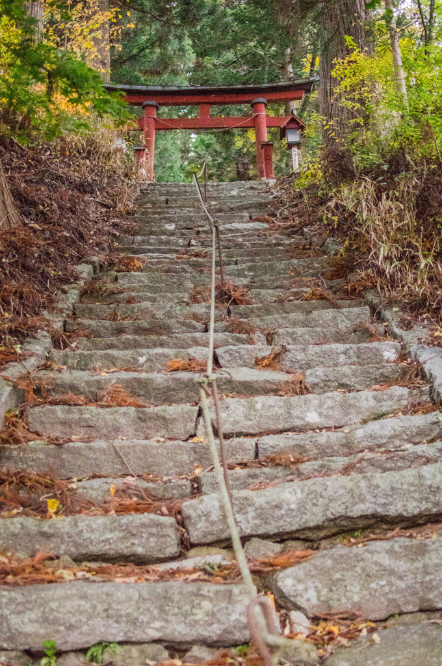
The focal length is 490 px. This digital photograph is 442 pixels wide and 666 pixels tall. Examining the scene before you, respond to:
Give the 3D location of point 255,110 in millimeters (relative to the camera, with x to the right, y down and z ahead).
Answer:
(726, -4647, 10234)

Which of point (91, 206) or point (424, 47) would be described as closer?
point (424, 47)

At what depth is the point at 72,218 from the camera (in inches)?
184

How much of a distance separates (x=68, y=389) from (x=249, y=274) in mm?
2236

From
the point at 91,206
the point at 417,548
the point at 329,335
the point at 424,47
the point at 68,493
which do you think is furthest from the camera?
the point at 91,206

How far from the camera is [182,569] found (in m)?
1.78

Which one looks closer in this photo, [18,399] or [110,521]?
[110,521]

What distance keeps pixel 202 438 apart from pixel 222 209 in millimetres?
4605

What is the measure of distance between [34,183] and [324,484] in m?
3.79

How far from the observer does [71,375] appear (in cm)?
285

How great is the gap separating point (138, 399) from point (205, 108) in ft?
31.6

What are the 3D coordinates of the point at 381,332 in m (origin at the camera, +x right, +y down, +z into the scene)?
(1.09, 0.00, 3.34)

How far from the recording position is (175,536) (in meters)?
1.89

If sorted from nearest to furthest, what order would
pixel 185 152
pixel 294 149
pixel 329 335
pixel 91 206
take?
pixel 329 335, pixel 91 206, pixel 294 149, pixel 185 152

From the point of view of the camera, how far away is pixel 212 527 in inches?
76.2

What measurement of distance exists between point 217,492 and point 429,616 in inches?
35.3

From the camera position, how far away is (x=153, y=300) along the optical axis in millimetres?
3943

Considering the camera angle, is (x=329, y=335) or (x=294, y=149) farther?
(x=294, y=149)

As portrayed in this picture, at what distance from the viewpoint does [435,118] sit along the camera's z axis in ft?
12.8

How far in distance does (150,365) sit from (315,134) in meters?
14.0

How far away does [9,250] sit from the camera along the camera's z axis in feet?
11.4

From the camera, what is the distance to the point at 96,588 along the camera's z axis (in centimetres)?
162

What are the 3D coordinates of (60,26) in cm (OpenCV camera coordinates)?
(-307, -587, 939)
